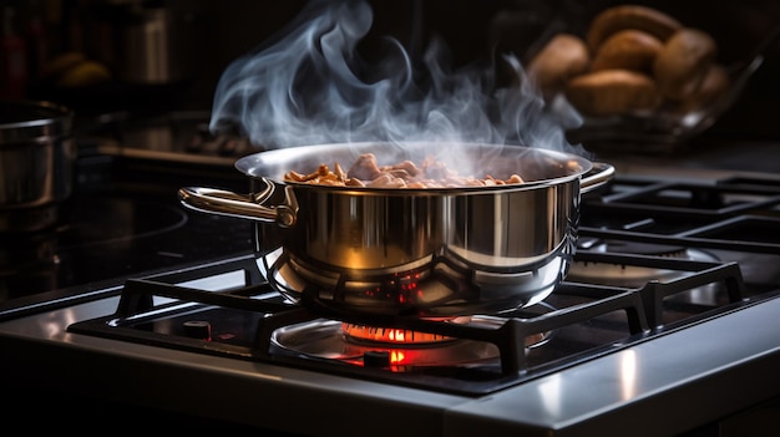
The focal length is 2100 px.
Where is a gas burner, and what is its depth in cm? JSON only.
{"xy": [394, 345], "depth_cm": 141.4}
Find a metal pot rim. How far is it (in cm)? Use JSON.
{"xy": [360, 147], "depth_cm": 153.6}
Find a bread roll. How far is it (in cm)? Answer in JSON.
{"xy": [612, 92], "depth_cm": 221.9}
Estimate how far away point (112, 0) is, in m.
2.70
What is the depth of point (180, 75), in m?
2.76
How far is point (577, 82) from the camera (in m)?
2.25
